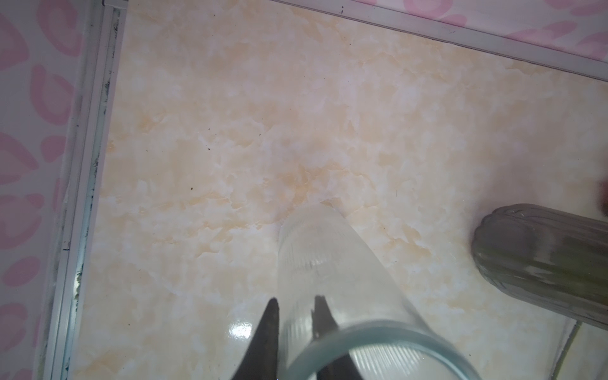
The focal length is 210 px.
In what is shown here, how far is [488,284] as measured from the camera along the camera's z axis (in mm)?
273

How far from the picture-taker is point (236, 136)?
0.253 metres

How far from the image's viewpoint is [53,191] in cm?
28.2

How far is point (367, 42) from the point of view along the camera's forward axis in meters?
0.257

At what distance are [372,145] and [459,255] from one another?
0.172 m

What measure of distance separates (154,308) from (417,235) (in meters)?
0.332

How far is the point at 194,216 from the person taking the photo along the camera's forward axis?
0.253 meters

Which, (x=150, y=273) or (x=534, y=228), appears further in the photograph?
(x=150, y=273)

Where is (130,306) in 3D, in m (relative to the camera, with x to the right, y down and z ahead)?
(-0.197, 0.130, 0.253)

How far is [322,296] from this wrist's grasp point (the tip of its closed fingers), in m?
0.014

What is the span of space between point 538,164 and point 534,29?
0.156 meters

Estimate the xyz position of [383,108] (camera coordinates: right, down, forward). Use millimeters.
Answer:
(106, -93, 259)

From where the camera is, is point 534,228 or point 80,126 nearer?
point 534,228

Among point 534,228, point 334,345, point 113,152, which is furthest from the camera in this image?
point 113,152

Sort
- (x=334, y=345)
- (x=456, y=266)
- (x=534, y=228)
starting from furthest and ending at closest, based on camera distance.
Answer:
(x=456, y=266), (x=534, y=228), (x=334, y=345)

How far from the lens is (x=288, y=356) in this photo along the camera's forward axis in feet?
0.226

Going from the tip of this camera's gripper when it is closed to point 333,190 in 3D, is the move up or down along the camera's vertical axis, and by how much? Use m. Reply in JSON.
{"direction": "up", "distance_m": 0.050}

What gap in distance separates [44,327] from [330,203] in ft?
1.368

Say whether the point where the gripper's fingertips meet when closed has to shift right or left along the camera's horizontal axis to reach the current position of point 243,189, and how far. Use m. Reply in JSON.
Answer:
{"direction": "left", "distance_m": 0.062}

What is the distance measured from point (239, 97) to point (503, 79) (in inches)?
12.85

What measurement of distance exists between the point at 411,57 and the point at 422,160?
118 mm

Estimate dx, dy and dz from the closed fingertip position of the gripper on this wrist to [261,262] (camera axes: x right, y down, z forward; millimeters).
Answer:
(-42, 32, 164)

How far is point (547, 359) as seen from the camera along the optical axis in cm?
27.9

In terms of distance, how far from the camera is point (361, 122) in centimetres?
25.9

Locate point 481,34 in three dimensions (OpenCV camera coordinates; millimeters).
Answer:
(235, -184, 269)

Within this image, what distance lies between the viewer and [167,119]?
0.249m
